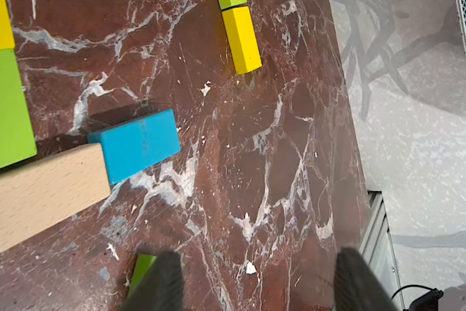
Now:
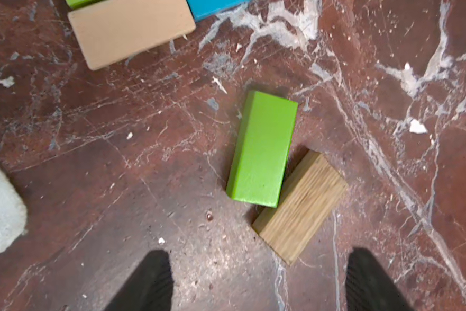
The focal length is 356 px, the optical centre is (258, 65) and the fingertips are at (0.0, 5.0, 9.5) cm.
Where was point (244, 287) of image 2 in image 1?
out of view
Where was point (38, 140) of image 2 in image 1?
out of view
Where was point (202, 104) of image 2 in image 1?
[94, 276]
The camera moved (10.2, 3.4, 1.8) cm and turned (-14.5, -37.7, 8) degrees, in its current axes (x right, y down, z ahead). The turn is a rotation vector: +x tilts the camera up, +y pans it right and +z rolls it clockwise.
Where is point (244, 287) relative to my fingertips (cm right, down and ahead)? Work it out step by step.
Match in image 1: out of view, so can't triangulate
Depth ≈ 21.7 cm
Right of the camera ≈ -0.9 cm
Down from the camera ≈ 12.7 cm
From the fingertips = (right, down, depth) − fingertips = (-0.9, 12.7, 21.7) − (0.0, 5.0, 9.5) = (-0.9, 7.7, 12.2) cm
Would closing now pinch that exact spot? no
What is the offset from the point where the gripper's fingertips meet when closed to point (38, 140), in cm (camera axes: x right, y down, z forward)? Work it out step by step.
Match in image 1: out of view, so can't triangulate
Depth ≈ 18.4 cm
Right of the camera ≈ -11.4 cm
Down from the camera ≈ 3.6 cm
From the fingertips = (right, down, depth) − fingertips = (-11.4, 3.6, 18.4) − (0.0, 5.0, 9.5) = (-11.4, -1.4, 8.9) cm
Would closing now pinch that exact spot? no
